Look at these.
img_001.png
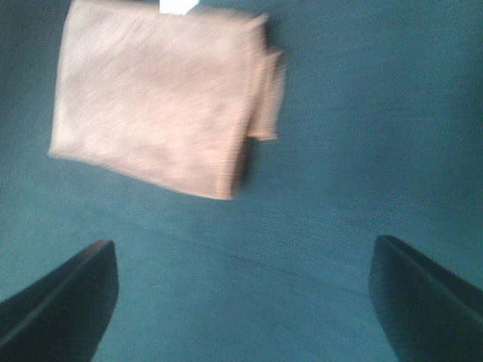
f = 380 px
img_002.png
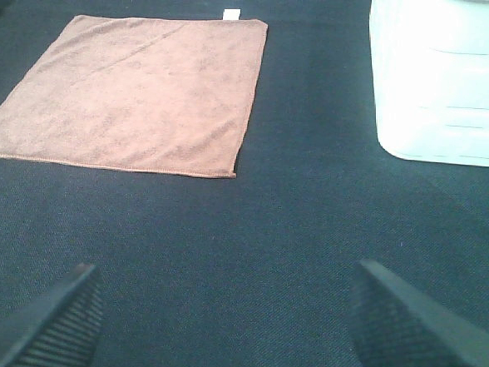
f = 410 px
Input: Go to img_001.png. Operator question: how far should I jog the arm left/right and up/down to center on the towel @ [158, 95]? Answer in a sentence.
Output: The sideways and vertical offset from the gripper's axis to the towel @ [158, 95] is 6.4 cm left and 1.8 cm up.
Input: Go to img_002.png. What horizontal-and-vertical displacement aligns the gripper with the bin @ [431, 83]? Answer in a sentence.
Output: For the TCP to aim directly at the bin @ [431, 83], the required in-plane correction is 17.1 cm right and 2.9 cm up.
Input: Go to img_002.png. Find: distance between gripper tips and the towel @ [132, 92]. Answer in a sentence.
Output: From the fingertips, the distance to the towel @ [132, 92] comes to 41.5 cm.
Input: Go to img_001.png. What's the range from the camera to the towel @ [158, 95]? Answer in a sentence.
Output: The distance between the camera and the towel @ [158, 95] comes out to 30.8 cm.
